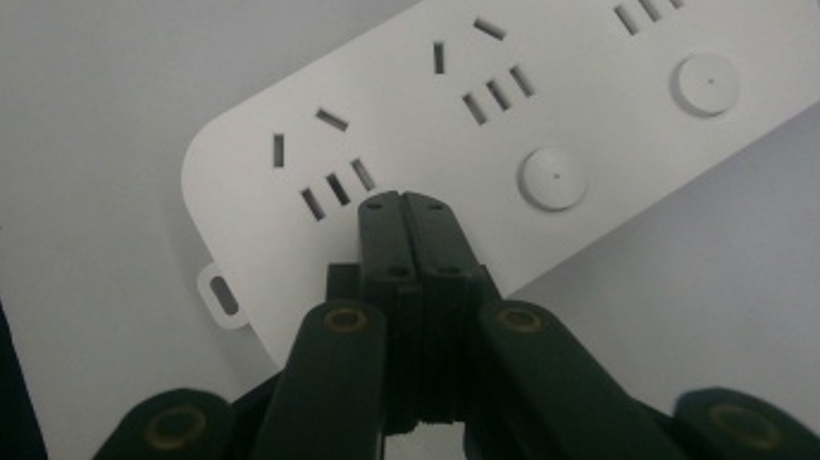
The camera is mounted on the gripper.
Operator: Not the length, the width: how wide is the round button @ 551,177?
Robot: 14 mm.
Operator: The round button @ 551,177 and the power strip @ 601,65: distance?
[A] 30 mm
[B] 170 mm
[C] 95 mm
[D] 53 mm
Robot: A
